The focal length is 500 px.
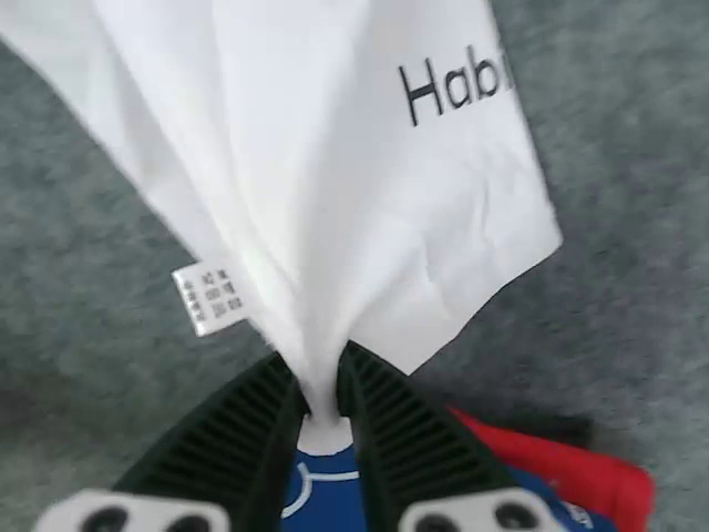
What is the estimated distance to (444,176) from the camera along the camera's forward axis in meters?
0.184

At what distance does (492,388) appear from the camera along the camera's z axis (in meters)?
0.257

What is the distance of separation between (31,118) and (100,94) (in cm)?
2.8

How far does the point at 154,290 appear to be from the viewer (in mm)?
218

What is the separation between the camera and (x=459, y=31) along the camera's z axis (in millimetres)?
179

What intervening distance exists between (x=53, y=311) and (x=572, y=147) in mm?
233

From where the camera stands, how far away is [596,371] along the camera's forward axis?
0.852 ft

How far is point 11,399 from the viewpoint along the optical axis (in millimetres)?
231

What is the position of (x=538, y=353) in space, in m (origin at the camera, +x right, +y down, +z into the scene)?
(0.087, 0.043, 0.251)

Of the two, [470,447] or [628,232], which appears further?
[628,232]

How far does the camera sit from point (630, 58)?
0.202 metres

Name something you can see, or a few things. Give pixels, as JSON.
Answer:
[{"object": "small care label", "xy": [207, 300]}]

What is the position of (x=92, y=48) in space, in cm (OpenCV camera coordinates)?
(-9.7, -7.8, 17.8)

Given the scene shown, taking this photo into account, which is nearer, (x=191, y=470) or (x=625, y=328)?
(x=191, y=470)

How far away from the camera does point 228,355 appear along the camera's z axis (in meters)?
0.234

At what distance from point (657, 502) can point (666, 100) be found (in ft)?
0.785

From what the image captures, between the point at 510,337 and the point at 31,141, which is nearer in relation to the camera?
the point at 31,141

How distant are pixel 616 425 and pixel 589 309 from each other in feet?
0.258
